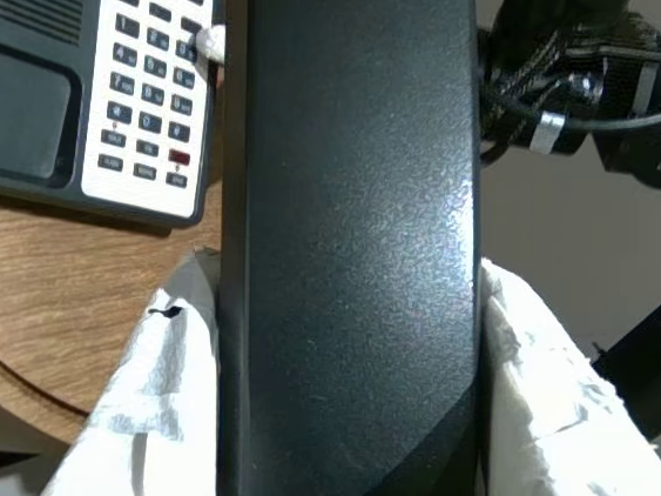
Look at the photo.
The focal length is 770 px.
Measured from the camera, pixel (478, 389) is 0.10 m away.
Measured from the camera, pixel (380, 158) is 0.10 m away.
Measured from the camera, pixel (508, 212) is 1.04 m away.
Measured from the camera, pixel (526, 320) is 0.09 m away.
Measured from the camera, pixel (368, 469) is 0.09 m away.
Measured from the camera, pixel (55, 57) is 0.37 m away.
